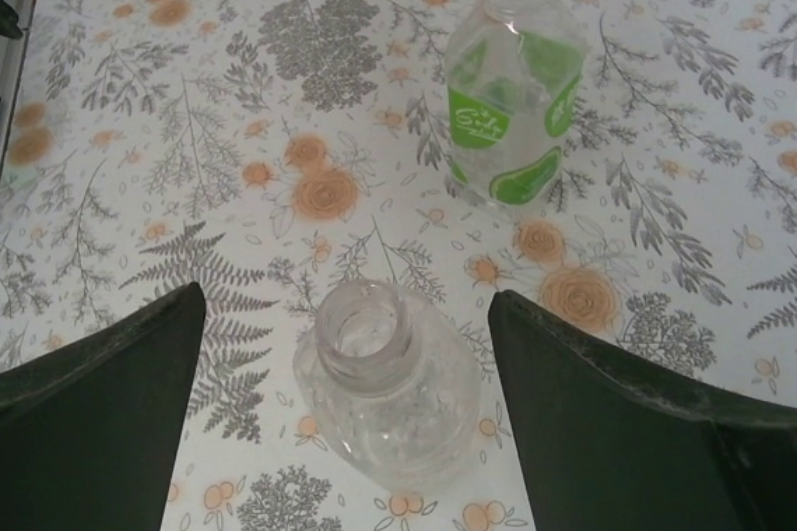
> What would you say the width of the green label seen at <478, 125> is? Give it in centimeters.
Around 3.0 centimeters across.
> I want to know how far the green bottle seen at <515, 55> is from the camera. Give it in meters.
It's about 0.248 meters away.
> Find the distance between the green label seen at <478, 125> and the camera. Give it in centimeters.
That's 28.0 centimeters.
